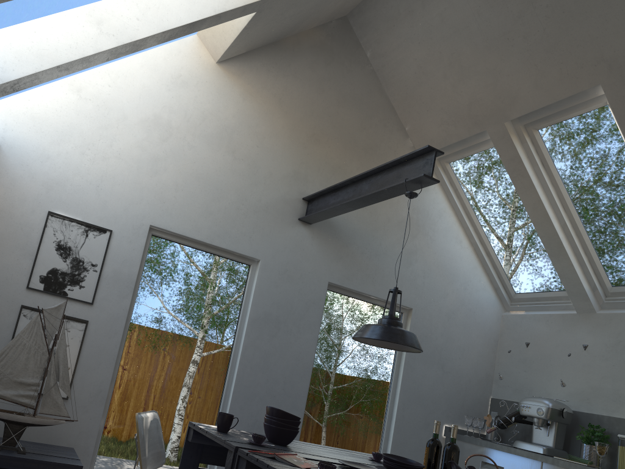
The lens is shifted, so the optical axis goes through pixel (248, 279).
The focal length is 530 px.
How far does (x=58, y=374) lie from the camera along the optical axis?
3.41 m

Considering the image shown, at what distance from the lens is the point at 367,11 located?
4909 millimetres

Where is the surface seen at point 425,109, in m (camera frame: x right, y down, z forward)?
(1.69, -1.59, 4.99)

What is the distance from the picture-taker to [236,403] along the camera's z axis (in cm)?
436

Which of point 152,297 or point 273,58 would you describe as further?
point 273,58

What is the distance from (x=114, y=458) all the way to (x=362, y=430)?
2253 mm

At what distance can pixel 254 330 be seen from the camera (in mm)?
4472

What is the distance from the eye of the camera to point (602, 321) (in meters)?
4.67

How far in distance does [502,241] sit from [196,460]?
12.5 ft

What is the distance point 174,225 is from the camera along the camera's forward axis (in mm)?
4256

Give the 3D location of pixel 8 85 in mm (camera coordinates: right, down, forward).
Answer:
(-1297, -1072, 2939)

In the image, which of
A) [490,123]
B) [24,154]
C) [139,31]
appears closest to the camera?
[139,31]

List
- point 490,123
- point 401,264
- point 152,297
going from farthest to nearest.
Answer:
1. point 401,264
2. point 490,123
3. point 152,297

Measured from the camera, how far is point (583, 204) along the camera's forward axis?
4473 mm

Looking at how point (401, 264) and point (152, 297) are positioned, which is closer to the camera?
point (152, 297)

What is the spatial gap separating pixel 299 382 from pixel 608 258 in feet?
9.37

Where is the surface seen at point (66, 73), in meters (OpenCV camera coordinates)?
(-1.06, -1.23, 3.17)

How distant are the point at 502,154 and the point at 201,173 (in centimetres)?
261

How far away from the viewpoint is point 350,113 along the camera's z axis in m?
5.05

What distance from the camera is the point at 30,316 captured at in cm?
377

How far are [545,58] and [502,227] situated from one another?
1770 millimetres

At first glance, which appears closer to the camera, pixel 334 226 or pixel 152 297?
pixel 152 297

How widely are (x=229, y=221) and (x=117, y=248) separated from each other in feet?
3.14
